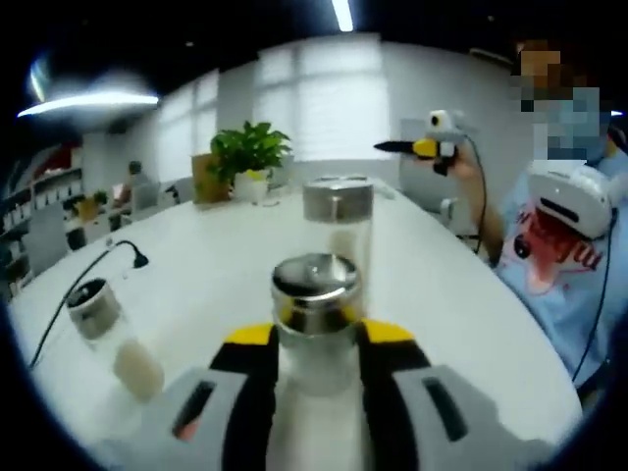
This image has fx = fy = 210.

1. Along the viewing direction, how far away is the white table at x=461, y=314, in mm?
159mm
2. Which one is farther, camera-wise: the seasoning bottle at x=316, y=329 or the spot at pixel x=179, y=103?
The spot at pixel x=179, y=103
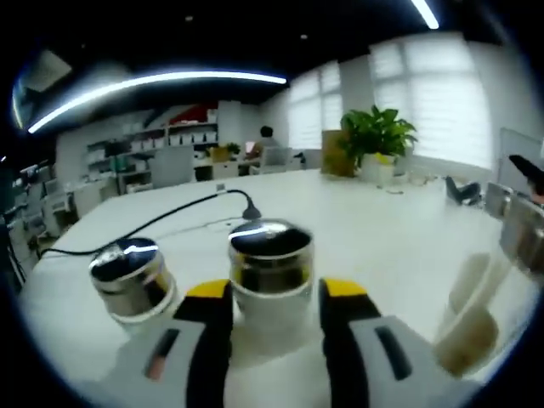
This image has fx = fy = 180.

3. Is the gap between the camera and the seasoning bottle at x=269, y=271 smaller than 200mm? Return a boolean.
True
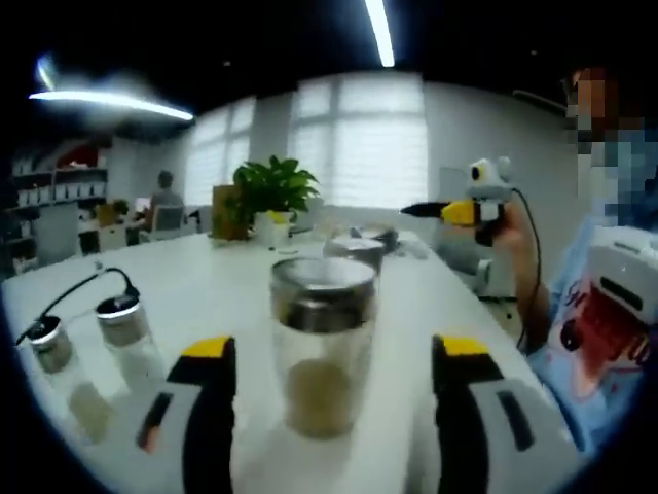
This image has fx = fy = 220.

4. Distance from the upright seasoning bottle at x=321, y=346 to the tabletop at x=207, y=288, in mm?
364mm
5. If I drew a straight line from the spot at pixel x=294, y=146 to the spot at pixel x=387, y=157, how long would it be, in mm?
1165mm
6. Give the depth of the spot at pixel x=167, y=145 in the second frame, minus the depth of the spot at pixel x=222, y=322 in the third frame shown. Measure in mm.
3607mm
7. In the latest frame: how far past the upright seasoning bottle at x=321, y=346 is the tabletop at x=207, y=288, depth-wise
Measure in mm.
267mm
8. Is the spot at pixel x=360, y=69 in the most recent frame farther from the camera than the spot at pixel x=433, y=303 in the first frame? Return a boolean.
True
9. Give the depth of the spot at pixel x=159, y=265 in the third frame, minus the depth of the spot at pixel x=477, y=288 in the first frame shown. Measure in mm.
269mm
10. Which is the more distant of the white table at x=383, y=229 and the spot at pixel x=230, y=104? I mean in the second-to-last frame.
The spot at pixel x=230, y=104
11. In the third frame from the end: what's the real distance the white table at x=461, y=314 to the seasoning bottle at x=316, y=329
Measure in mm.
168mm
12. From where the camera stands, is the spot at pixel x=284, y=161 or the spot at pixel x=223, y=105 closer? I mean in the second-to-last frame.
The spot at pixel x=284, y=161
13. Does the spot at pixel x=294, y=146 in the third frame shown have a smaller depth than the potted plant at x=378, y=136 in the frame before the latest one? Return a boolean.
False
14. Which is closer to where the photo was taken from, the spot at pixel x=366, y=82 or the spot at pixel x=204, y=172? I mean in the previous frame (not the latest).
The spot at pixel x=366, y=82
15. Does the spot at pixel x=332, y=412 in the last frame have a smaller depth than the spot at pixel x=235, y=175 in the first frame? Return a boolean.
True
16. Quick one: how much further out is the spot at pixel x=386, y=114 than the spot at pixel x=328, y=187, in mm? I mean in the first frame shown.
1872mm
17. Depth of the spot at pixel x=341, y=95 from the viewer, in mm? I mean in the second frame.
2519mm
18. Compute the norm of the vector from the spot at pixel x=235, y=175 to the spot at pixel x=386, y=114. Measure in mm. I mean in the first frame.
1998mm
